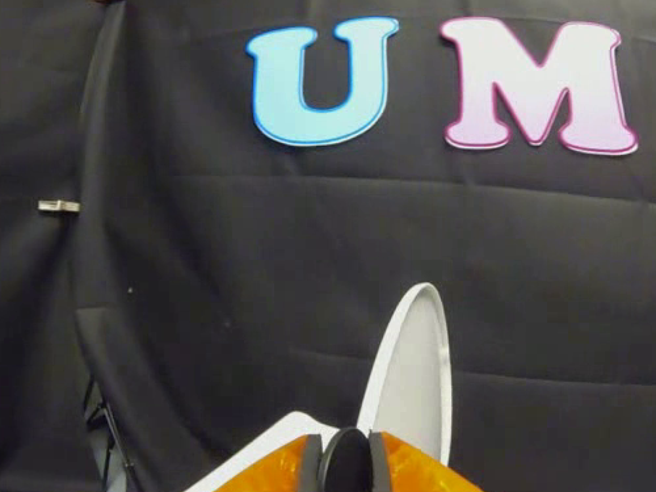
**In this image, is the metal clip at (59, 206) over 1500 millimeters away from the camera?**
No

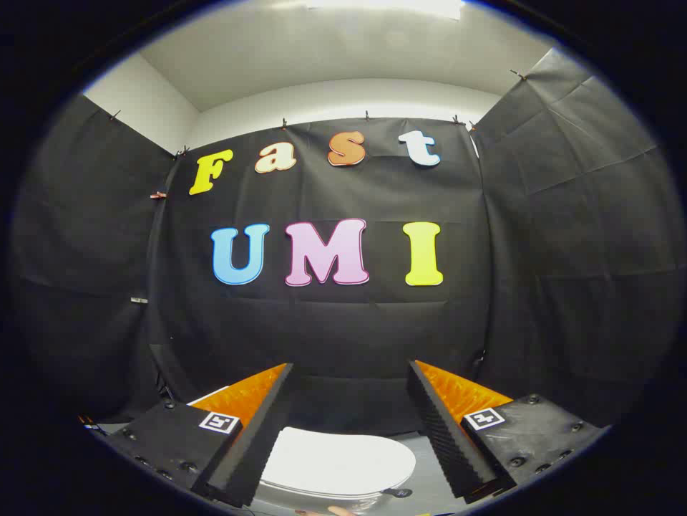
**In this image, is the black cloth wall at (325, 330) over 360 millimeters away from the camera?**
Yes

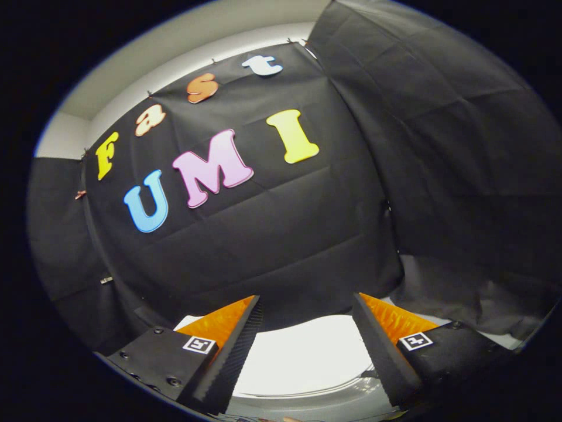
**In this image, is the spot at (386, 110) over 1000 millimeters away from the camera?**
No

